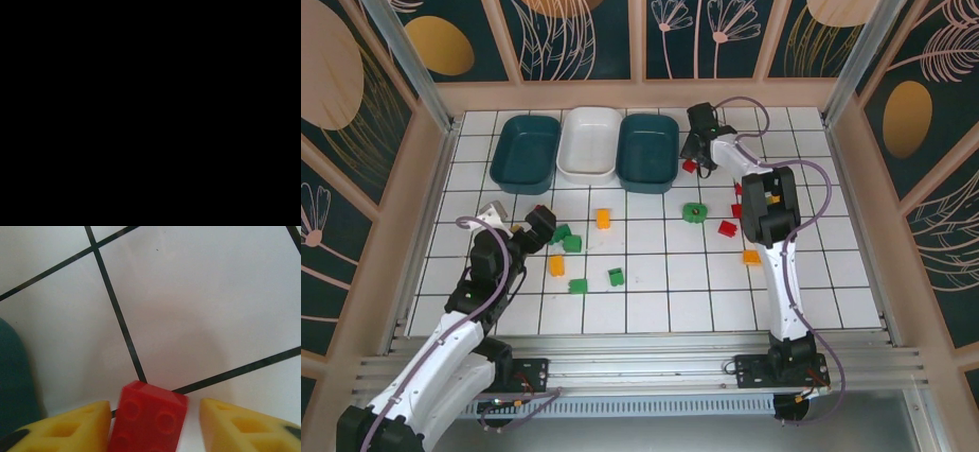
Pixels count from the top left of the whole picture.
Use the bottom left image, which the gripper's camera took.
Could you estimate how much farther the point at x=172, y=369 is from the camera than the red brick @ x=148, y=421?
24 mm
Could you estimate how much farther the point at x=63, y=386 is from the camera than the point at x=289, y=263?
24 mm
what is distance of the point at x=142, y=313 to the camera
107 mm
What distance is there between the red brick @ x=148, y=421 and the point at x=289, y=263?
102 mm
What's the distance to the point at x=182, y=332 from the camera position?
102 mm
